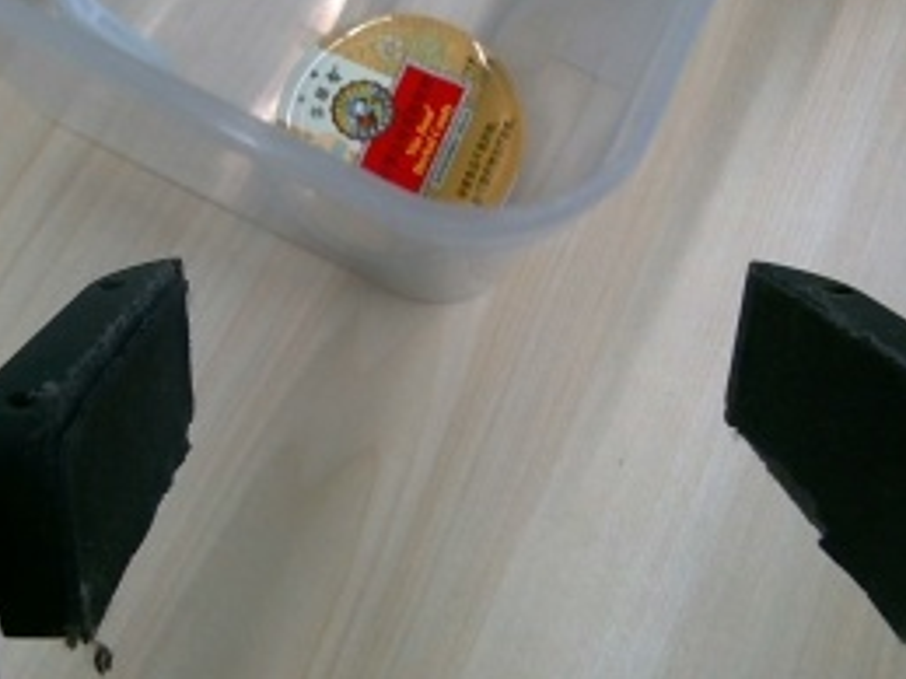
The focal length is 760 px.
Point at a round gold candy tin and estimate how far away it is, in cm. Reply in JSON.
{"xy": [404, 103], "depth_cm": 21.4}
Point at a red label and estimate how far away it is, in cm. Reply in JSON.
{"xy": [404, 148], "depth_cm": 21.1}
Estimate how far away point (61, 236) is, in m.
0.23
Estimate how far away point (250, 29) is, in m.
0.25
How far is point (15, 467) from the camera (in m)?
0.07
